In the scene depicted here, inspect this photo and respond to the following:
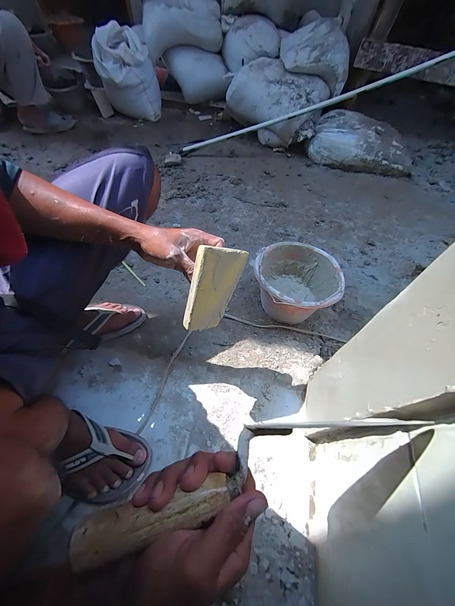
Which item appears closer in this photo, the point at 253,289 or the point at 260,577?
the point at 260,577

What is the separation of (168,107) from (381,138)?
131.0 cm

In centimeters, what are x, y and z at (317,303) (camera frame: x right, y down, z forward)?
(22.1, 0.0, 60.1)

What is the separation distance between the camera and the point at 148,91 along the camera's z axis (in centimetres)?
137.6

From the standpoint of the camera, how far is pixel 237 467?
0.717 ft

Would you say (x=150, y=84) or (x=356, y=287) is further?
(x=150, y=84)

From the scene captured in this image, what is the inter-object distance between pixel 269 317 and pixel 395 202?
84.6 centimetres

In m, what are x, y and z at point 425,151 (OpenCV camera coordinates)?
(1.035, -0.792, 1.223)

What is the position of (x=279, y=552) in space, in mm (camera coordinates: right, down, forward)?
(89, 424, 440)

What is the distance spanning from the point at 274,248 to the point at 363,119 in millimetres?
984

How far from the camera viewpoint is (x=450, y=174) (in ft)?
3.689

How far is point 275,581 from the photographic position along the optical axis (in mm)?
422

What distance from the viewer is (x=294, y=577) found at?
16.72 inches

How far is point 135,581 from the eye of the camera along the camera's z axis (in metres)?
0.188

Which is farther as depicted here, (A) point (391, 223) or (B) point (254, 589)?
(A) point (391, 223)

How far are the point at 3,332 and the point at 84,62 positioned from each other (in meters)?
1.935

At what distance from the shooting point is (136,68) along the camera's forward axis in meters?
1.285

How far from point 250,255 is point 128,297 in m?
0.449

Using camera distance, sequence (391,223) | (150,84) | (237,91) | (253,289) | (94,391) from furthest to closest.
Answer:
(150,84), (237,91), (391,223), (253,289), (94,391)

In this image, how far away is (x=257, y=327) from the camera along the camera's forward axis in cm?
72.5

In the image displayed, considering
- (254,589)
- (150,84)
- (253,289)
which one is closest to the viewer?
(254,589)

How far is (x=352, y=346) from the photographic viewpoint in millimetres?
372

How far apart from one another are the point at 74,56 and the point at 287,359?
2122mm
